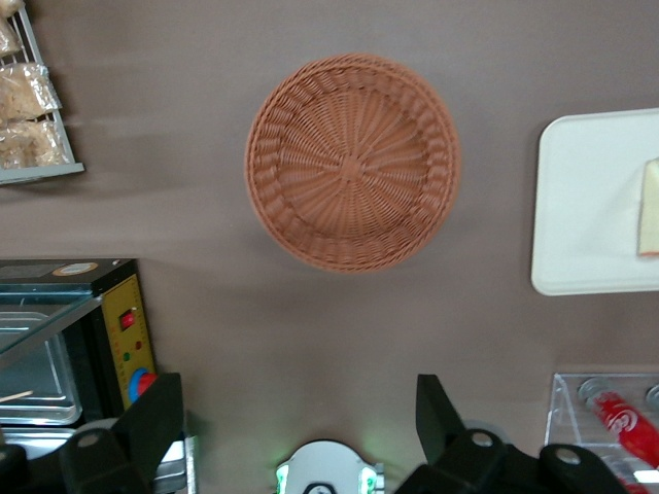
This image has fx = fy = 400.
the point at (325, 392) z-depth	28.1 inches
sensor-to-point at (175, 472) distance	27.9 inches
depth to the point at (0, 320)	20.9 inches
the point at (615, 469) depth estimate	27.4 inches
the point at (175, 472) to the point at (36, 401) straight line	10.2 inches
